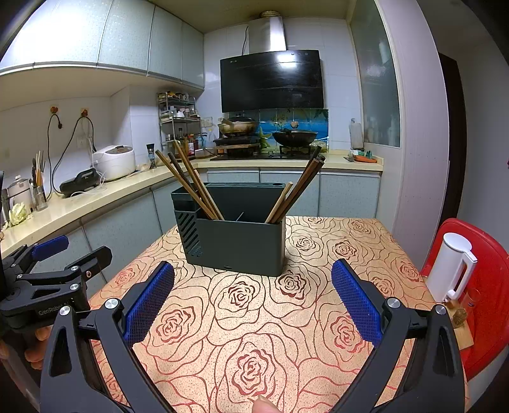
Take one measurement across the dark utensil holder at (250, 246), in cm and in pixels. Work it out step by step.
Physical size: about 17.4 cm
Edges: (228, 183), (228, 270)
Size in pixels = 270 - 183 = 87 px
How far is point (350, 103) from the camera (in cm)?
132.0
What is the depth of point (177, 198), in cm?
35.4
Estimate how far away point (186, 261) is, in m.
0.413
